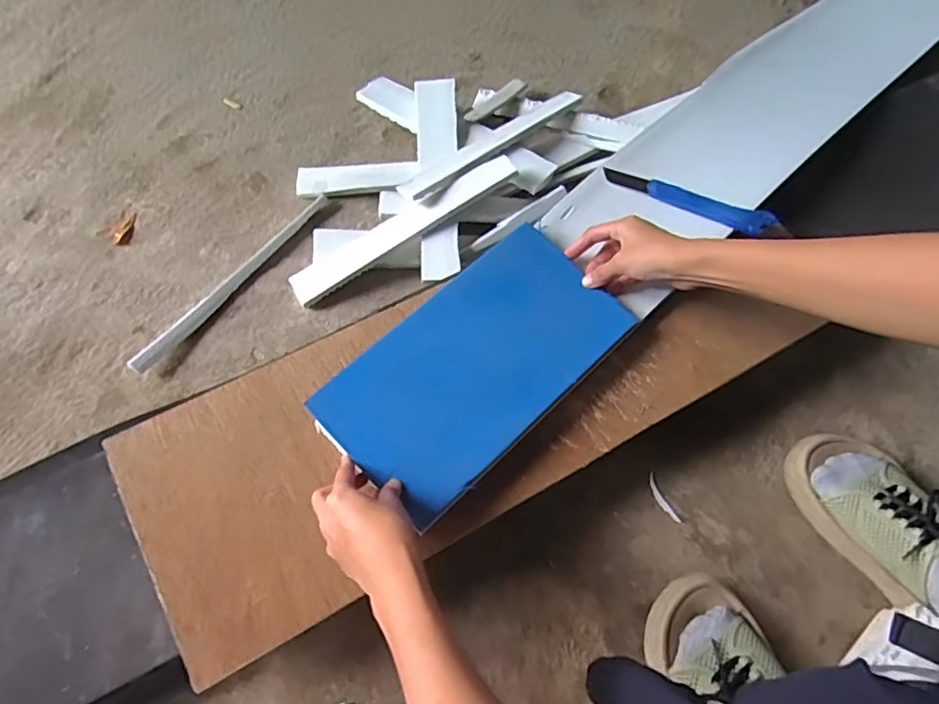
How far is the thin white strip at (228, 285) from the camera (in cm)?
63.4
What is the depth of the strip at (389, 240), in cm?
63.8
